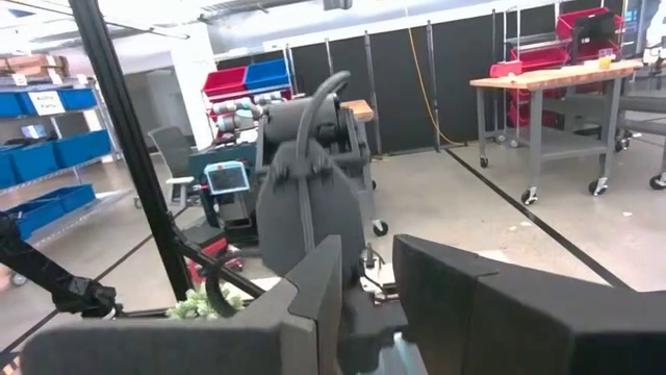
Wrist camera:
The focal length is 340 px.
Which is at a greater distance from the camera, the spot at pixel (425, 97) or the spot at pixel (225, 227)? the spot at pixel (425, 97)
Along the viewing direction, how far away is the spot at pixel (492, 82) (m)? 3.15 meters
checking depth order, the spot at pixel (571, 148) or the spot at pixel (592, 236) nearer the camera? the spot at pixel (592, 236)
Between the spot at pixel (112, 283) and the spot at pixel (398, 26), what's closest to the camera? the spot at pixel (112, 283)
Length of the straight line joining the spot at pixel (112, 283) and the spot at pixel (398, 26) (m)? 4.22 meters
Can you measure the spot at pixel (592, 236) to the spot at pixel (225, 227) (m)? 2.70 meters
